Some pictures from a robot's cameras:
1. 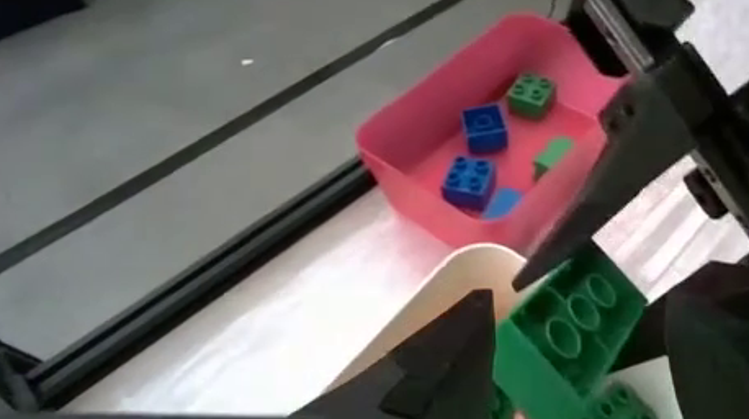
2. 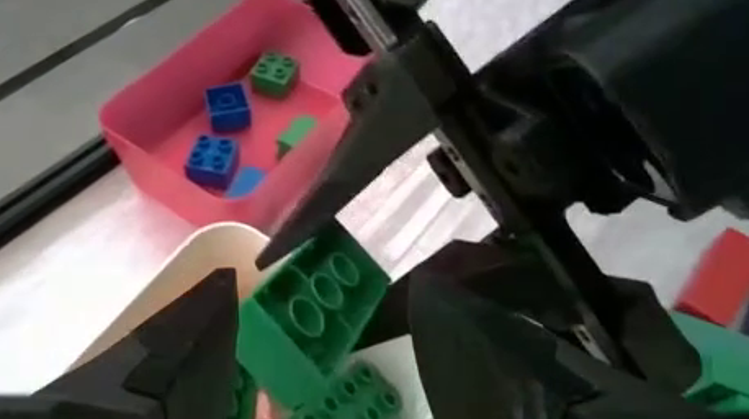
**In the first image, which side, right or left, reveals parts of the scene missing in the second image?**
left

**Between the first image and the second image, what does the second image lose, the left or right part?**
left

